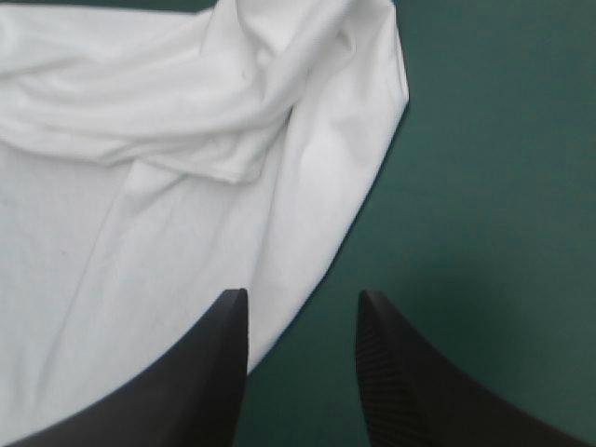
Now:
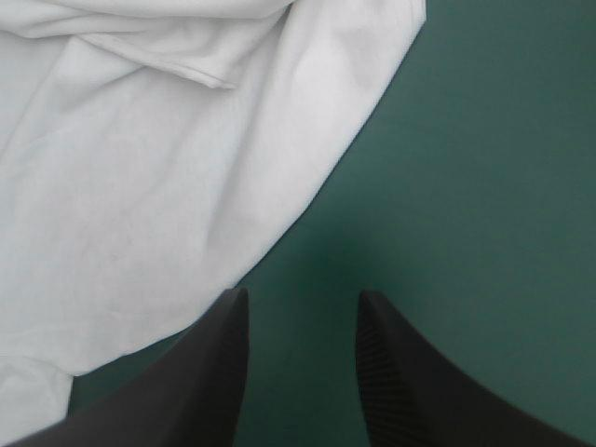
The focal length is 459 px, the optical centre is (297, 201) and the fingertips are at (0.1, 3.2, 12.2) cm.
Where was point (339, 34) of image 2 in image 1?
[335, 125]
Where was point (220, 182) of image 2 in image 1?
[252, 258]
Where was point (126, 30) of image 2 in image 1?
[171, 149]
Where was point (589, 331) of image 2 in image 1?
out of view
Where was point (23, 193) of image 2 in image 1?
[108, 281]
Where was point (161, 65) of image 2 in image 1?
[196, 171]
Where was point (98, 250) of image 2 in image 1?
[164, 322]
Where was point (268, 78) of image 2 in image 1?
[280, 169]
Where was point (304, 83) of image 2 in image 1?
[310, 168]
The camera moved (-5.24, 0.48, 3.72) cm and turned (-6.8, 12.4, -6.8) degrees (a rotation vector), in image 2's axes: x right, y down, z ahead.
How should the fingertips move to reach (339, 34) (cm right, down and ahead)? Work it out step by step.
In image 1: (335, 125)
Lens distortion: small
Corrected for the turn = (335, 125) rotated by (6.8, -12.4, 6.8) degrees = (247, 66)
Disparity in x = 247 - 339 = -92 px
Pixels from centre = 247 - 297 = -50 px
Depth = (focal length · move right - pixels from centre · move ahead) / disparity = (459 · (-5.24) - (-50) · 3.72) / (-92) = (-2405.16 - (-186)) / (-92) = -2219.16 / (-92) = 24.1 cm
Right of the camera = (x - centre x) · depth / focal length = (339 - 297) · 24.1 / 459 = 2.2 cm
Down from the camera = (y - centre y) · depth / focal length = (34 - 201) · 24.1 / 459 = -8.8 cm
From the fingertips = (right, down, depth) - fingertips = (2.2, -8.8, 24.1) - (0.1, 3.2, 12.2) = (2.1, -12.0, 11.9) cm
Is that point where the fingertips would close? no
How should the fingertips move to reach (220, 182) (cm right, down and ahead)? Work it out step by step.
In image 1: (252, 258)
Lens distortion: small
Corrected for the turn = (252, 258) rotated by (6.8, -12.4, 6.8) degrees = (145, 193)
Disparity in x = 145 - 220 = -75 px
Pixels from centre = 145 - 297 = -152 px
Depth = (focal length · move right - pixels from centre · move ahead) / disparity = (459 · (-5.24) - (-152) · 3.72) / (-75) = (-2405.16 - (-565.44)) / (-75) = -1839.72 / (-75) = 24.5 cm
Right of the camera = (x - centre x) · depth / focal length = (220 - 297) · 24.5 / 459 = -4.1 cm
Down from the camera = (y - centre y) · depth / focal length = (182 - 201) · 24.5 / 459 = -1.0 cm
From the fingertips = (right, down, depth) - fingertips = (-4.1, -1.0, 24.5) - (0.1, 3.2, 12.2) = (-4.2, -4.2, 12.3) cm
Is that point where the fingertips would close? no
